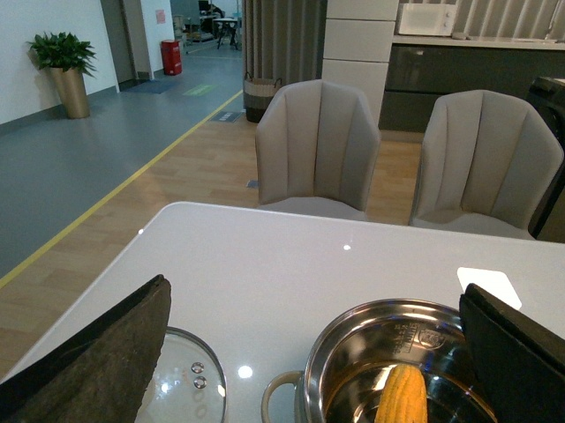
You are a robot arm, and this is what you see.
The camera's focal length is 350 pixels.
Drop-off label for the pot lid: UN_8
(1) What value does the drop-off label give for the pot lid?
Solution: UN_8
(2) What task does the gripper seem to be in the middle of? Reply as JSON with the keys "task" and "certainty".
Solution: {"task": "putting food into or taking it out of a metal pot", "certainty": "low"}
(3) For point (489, 149) and the pot located at (353, 345), whose distance to the camera is larger?
Solution: point (489, 149)
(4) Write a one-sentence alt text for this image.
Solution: Two dark gripper fingers frame a white table with a metal pot and a glass lid, with two upholstered chairs on the far side.
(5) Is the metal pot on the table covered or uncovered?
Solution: Uncovered
(6) From the camera, how far is point (356, 208) (centimetres)?
Solution: 144
